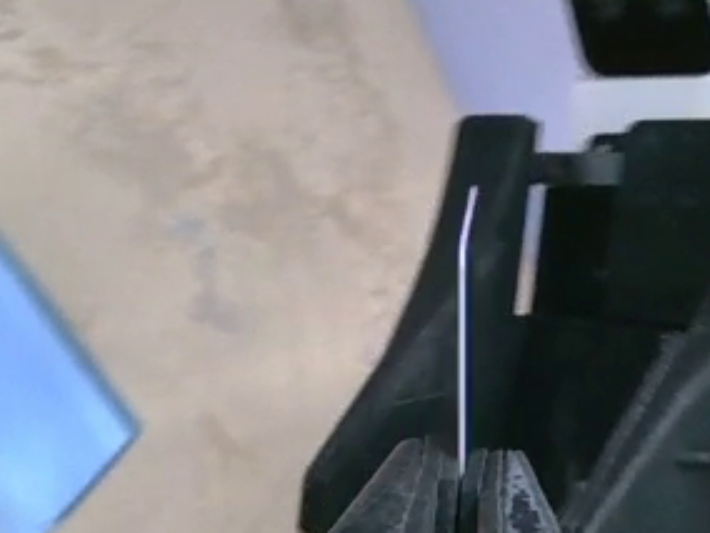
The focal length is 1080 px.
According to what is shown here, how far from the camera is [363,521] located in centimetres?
11.1

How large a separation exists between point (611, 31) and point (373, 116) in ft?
1.337

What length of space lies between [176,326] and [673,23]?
10.35 inches

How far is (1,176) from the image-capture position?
42.6 cm

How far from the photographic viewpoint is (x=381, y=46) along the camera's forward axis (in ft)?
2.427

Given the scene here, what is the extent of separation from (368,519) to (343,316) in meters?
0.459

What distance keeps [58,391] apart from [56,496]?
40mm

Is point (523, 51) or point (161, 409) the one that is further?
point (523, 51)

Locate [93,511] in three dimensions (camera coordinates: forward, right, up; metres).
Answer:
(0.394, -0.090, -0.087)

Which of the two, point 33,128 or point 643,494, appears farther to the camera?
point 33,128

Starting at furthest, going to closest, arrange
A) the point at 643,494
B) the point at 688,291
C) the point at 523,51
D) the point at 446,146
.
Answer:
the point at 523,51
the point at 446,146
the point at 688,291
the point at 643,494

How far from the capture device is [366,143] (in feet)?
2.183

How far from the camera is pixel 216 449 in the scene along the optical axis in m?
0.456

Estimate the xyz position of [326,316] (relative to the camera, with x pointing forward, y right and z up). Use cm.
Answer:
(55.7, -1.2, -2.6)

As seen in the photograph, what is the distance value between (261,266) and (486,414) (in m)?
0.297

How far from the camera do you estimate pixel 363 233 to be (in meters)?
0.622

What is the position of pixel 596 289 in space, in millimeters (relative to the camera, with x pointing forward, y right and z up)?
(273, 63, -6)

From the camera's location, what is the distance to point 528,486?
0.123 m

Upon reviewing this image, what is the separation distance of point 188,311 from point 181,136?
0.093 meters

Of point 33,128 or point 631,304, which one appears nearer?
point 631,304

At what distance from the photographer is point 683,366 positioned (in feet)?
0.659

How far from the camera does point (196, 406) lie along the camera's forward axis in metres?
0.456

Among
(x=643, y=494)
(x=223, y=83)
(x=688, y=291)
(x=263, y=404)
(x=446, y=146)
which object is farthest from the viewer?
(x=446, y=146)
